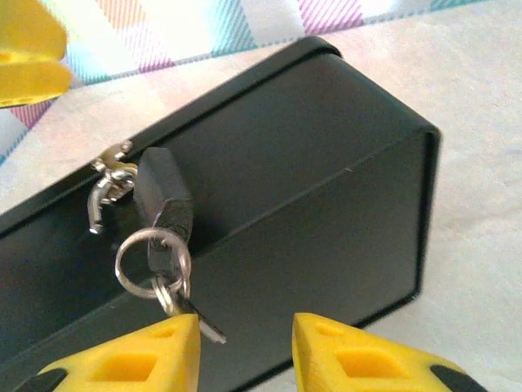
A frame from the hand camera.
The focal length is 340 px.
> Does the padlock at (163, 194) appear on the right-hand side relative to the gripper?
no
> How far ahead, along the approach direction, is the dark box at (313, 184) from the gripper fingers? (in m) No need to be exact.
About 0.05 metres along the axis.
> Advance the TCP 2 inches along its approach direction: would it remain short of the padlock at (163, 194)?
no
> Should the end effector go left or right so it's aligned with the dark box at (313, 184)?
I'm going with right.
